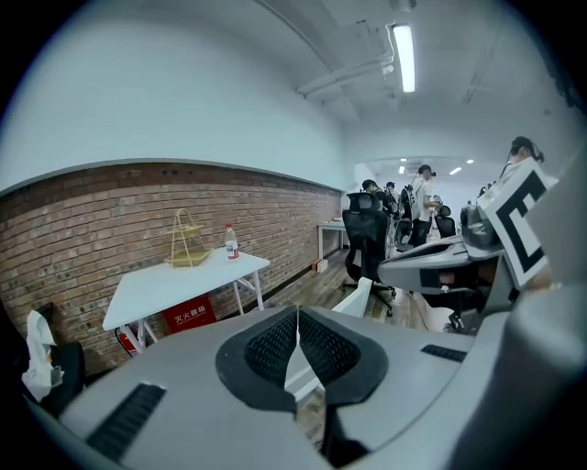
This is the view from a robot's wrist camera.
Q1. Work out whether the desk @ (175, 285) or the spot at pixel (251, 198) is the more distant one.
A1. The spot at pixel (251, 198)

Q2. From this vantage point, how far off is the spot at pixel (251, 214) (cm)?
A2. Approx. 130.0 centimetres

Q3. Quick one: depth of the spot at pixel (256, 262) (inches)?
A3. Approx. 29.7 inches

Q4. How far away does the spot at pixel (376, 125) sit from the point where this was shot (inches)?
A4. Approx. 84.9 inches

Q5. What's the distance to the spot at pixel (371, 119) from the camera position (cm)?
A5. Approx. 217.3 centimetres

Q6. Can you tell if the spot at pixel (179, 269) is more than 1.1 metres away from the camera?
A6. No

